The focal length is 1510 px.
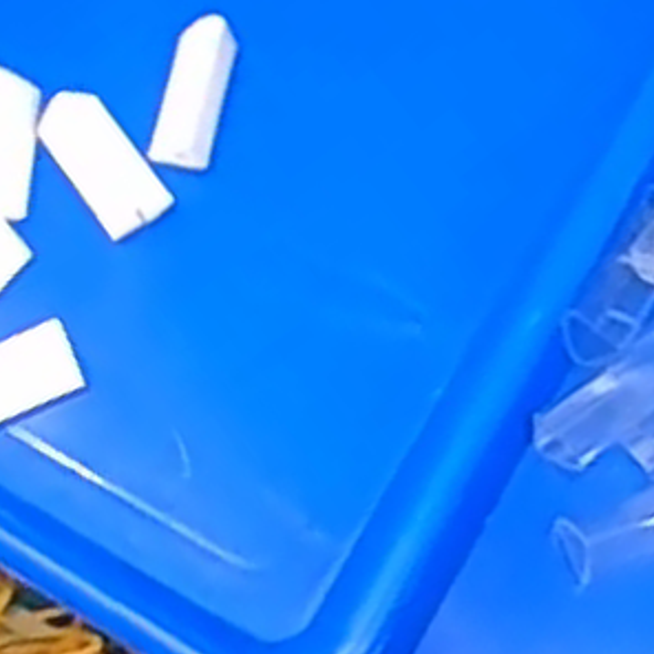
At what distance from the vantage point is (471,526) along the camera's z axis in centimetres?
41.1

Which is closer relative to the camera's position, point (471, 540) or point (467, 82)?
point (471, 540)

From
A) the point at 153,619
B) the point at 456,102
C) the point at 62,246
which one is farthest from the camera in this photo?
the point at 456,102

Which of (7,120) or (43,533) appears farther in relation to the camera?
(7,120)

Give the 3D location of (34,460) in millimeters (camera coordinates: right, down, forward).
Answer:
(-80, 36, 412)

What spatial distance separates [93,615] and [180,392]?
6.7 centimetres

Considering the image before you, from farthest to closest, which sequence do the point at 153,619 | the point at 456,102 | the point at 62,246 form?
the point at 456,102, the point at 62,246, the point at 153,619

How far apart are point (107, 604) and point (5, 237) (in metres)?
0.11

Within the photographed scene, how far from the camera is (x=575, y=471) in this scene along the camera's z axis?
415 mm

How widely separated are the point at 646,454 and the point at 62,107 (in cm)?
19.4

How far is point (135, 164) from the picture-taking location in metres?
0.44

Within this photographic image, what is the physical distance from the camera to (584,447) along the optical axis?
1.365 feet

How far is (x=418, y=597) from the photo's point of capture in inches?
15.86

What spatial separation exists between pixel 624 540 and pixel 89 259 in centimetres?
16.8

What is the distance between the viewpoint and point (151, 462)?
1.352 ft

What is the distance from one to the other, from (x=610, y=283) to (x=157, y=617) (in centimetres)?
15.3

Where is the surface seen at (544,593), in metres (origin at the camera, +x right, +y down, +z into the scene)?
(0.057, 0.069, 0.405)

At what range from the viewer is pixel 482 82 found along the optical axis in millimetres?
490

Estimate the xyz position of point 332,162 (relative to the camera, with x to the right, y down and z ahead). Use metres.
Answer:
(0.002, -0.051, 0.464)

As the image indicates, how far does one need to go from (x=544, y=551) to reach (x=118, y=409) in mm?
121

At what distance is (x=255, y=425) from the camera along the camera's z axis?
1.374 ft

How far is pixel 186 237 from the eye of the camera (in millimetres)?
442

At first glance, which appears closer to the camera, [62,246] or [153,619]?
[153,619]
